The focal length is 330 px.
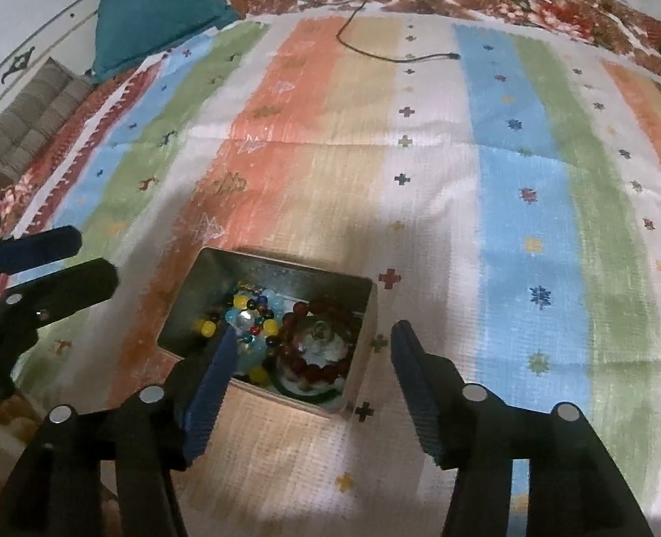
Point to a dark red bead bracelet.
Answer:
[320, 345]

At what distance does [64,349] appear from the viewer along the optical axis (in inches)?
10.90

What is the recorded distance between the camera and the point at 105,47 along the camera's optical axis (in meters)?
0.592

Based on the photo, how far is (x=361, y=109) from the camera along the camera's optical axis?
1.289ft

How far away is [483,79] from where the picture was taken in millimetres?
396

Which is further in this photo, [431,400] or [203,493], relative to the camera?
[203,493]

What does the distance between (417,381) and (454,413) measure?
0.018 metres

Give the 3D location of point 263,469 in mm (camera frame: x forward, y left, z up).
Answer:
(212, 48, -150)

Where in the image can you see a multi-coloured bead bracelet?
[244,318]

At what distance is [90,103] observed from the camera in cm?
55.7

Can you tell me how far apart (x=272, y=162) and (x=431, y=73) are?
0.908 ft

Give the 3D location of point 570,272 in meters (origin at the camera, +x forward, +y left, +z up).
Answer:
(0.258, -0.230, -0.007)

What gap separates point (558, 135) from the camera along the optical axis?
0.331 meters

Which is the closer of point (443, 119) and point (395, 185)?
point (395, 185)

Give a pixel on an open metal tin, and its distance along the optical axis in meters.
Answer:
(288, 269), 0.242 meters

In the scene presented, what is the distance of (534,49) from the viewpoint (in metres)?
0.437

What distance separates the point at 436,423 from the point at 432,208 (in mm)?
265

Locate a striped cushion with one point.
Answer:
[33, 112]

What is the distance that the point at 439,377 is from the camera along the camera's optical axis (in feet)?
0.283

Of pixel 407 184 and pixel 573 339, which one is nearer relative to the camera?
pixel 573 339

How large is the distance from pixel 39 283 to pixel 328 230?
0.254 metres
